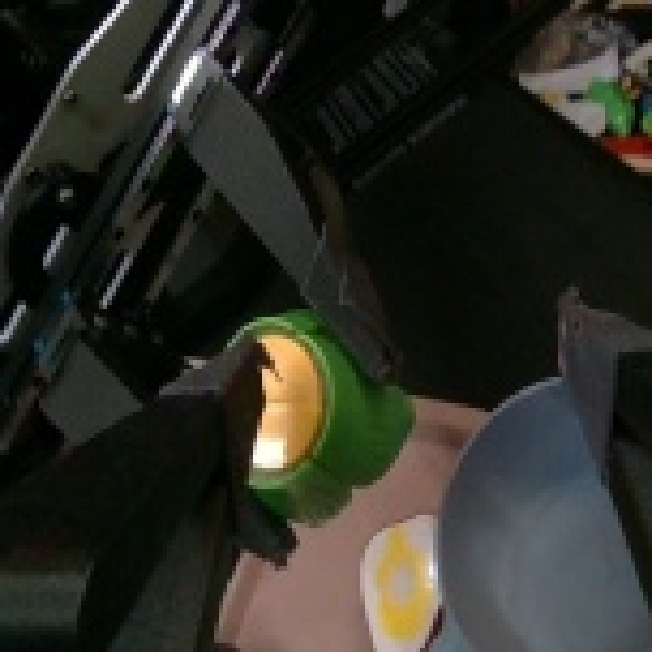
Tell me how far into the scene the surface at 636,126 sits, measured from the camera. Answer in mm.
It's about 777 mm away.

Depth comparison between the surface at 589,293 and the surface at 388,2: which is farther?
The surface at 388,2 lies farther out.

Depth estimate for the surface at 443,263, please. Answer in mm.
The camera is 511 mm from the surface at 443,263.

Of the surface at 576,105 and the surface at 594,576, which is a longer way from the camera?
Probably the surface at 576,105.

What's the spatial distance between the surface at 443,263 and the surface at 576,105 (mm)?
Roughly 423 mm in a straight line.

